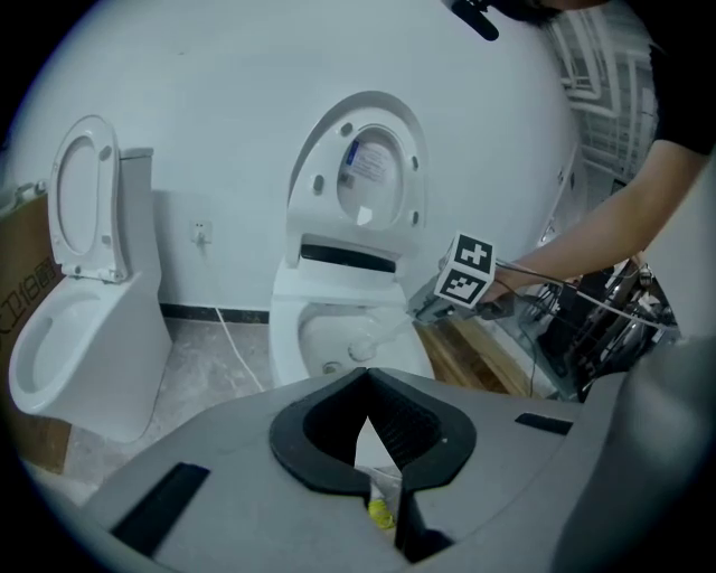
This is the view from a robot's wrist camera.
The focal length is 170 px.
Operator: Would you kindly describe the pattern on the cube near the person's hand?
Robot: The cube has black-and-white square marker patterns on its faces.
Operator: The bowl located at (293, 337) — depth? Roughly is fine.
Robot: 13 inches
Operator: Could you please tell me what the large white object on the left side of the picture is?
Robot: It is a white toilet with its lid raised.
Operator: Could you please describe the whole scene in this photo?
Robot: Two white toilets with raised lids stand against a pale wall in a room with a grey floor. A person's arm reaches in from the right, holding a device with black-and-white markers over the middle toilet. Part of a grey gripper with a dark opening fills the bottom of the view.
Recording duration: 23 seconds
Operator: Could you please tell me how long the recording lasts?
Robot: 23 seconds
